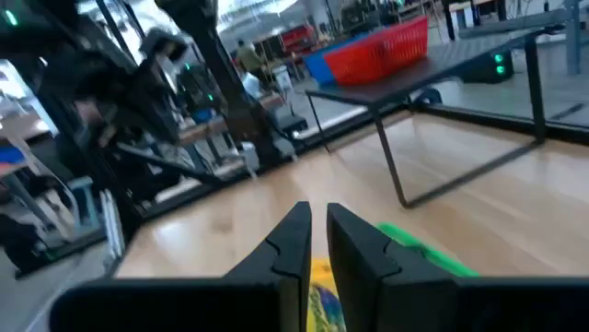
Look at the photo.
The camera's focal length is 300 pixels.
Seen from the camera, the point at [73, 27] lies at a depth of 355 mm.
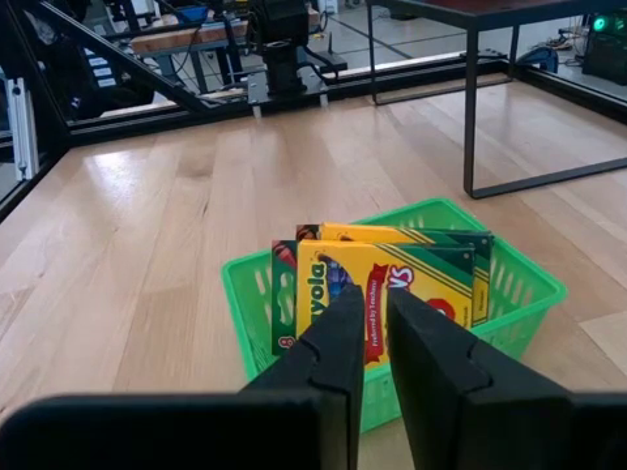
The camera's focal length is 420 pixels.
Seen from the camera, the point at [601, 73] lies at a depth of 2922 mm.
